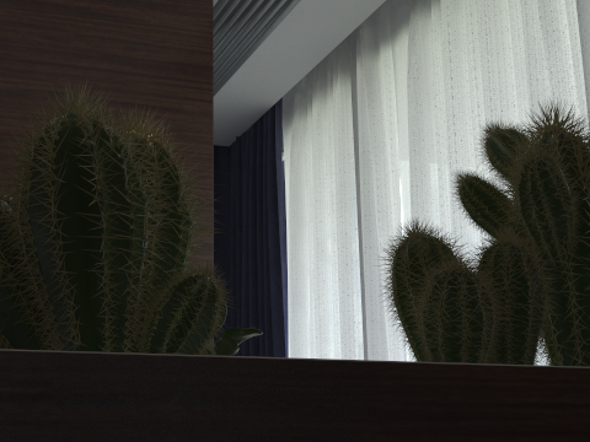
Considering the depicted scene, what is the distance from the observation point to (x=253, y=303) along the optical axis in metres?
4.83

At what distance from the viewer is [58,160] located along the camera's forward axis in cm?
60

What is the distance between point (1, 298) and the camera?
0.64 meters

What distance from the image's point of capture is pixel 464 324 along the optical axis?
2.26 feet

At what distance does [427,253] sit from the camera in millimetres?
751

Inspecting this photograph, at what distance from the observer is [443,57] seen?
11.6 ft

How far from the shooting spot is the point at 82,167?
23.9 inches

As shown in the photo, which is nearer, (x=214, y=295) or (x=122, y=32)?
(x=214, y=295)

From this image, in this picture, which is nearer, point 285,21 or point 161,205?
point 161,205

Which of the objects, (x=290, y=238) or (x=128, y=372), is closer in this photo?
(x=128, y=372)

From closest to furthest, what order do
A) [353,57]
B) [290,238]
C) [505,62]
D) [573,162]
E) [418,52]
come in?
[573,162]
[505,62]
[418,52]
[353,57]
[290,238]

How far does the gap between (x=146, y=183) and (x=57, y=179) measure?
0.35 ft

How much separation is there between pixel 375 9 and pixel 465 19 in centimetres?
43

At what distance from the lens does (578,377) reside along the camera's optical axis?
660 mm

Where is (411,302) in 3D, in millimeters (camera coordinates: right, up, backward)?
(81, -57, -761)

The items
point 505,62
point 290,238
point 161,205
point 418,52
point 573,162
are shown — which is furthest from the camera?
point 290,238

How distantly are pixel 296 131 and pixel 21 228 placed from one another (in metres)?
4.13

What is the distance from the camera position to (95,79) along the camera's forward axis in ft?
11.3

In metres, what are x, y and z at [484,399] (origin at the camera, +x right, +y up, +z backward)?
(0.11, -0.10, -0.63)

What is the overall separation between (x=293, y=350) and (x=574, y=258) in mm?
3802

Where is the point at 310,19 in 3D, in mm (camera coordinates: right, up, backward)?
(55, 734, -3920)

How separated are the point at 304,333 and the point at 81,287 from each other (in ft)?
13.0

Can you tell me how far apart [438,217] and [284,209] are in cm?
171
